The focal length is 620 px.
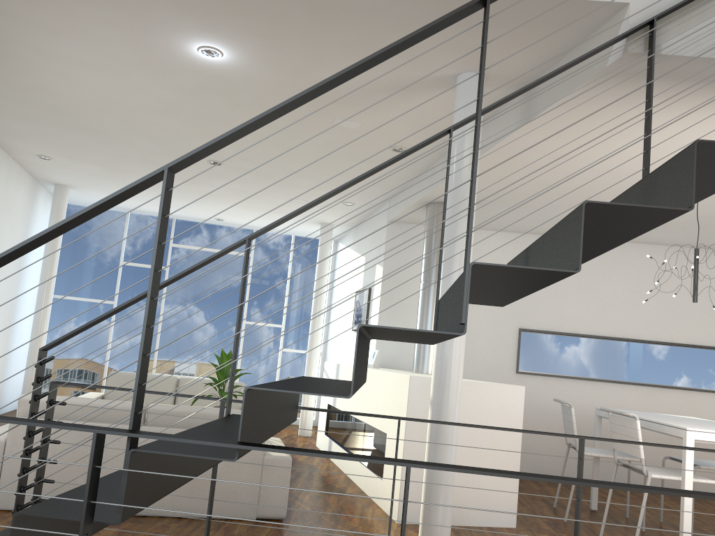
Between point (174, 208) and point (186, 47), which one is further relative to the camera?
point (174, 208)

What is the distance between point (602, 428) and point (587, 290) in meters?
1.23

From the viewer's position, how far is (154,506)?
3.20m

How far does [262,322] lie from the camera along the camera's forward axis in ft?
25.9

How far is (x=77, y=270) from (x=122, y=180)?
193cm

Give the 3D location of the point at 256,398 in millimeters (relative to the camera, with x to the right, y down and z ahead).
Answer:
(-251, 284, 1541)

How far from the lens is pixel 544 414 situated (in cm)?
551

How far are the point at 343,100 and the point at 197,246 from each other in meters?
4.61

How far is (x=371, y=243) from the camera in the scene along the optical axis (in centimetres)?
628

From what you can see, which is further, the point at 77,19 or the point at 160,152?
the point at 160,152

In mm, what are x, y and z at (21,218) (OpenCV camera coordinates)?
(-3312, -645, 6098)

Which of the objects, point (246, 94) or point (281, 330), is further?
point (281, 330)

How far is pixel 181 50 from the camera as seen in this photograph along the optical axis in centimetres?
321

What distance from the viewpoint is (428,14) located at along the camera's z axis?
2.65 metres

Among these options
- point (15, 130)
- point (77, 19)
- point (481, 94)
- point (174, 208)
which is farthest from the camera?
point (174, 208)

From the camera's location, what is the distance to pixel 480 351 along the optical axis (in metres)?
5.60

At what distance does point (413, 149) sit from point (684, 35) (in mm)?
1151

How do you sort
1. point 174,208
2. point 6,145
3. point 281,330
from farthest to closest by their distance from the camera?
point 281,330
point 174,208
point 6,145

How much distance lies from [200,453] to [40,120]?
3986 millimetres

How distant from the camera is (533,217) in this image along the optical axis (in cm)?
509

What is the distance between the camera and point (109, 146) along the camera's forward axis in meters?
5.00

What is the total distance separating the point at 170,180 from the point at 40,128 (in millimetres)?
3867

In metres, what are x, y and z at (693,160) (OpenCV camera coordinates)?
(0.78, -0.29, 1.43)
